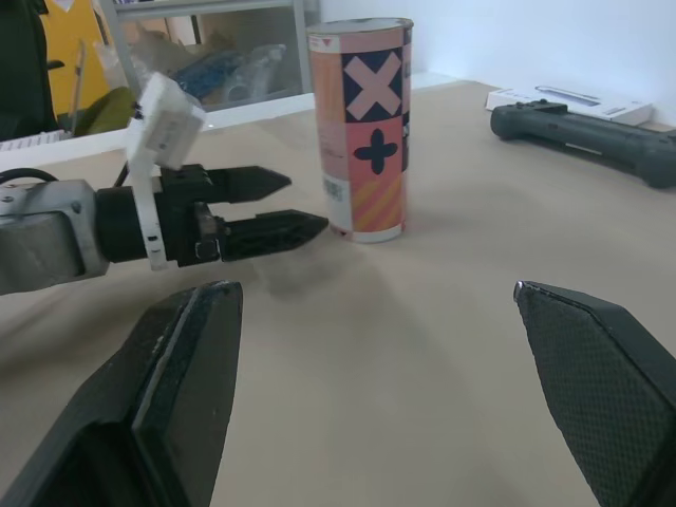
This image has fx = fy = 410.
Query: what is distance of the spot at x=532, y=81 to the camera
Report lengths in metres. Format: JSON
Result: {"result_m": 0.680}
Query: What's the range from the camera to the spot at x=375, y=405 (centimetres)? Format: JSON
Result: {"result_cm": 20.5}
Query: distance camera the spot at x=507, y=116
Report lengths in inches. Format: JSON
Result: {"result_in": 19.6}
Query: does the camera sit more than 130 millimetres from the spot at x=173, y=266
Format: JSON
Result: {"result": true}
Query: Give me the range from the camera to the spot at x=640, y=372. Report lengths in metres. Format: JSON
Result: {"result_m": 0.061}
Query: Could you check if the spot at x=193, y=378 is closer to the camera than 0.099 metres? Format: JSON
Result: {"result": true}
